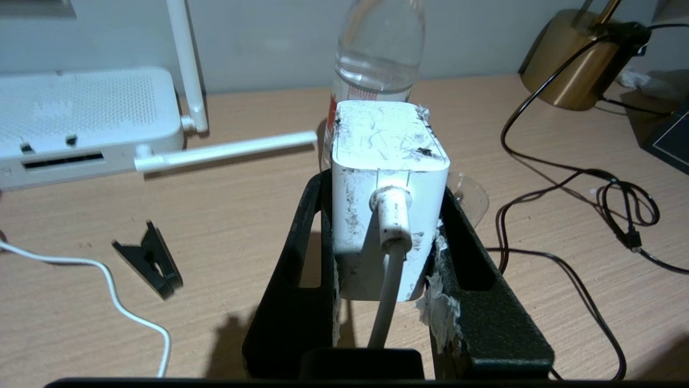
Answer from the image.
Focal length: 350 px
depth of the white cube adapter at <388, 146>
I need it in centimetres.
~9.4 cm.

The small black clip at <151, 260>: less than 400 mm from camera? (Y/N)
Y.

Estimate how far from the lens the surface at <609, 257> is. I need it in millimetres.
~309 mm.

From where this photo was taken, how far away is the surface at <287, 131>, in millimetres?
~379 mm.

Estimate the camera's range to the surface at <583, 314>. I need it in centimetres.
~27.1 cm.

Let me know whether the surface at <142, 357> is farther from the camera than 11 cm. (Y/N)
Y.

